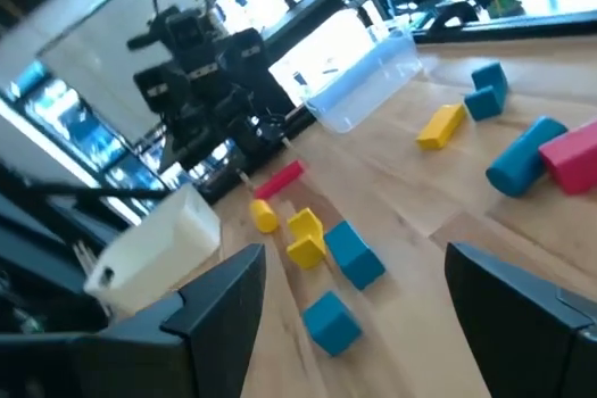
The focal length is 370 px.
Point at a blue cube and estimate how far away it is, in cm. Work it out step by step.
Location: (356, 259)
Opposite edges: (339, 266), (365, 244)
Span in pixels = √((365 − 339)² + (266 − 244)²) = 34 px
True span ≈ 2.9 cm
Depth = focal length × true span ÷ span in pixels = 370 × 2.9 ÷ 34 = 31.6 cm
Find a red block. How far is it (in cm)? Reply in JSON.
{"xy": [594, 154], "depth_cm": 24.3}
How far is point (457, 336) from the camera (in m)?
0.238
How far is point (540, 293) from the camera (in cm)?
7.2
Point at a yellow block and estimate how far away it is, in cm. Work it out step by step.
Location: (434, 135)
Opposite edges: (424, 149), (460, 103)
Span in pixels = √((460 − 424)² + (149 − 103)²) = 58 px
True span ≈ 6.7 cm
Depth = focal length × true span ÷ span in pixels = 370 × 6.7 ÷ 58 = 42.7 cm
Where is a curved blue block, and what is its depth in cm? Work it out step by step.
Location: (515, 170)
Opposite edges: (497, 189), (562, 124)
Span in pixels = √((562 − 497)² + (189 − 124)²) = 92 px
True span ≈ 6.9 cm
Depth = focal length × true span ÷ span in pixels = 370 × 6.9 ÷ 92 = 27.8 cm
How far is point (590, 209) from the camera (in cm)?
24.5
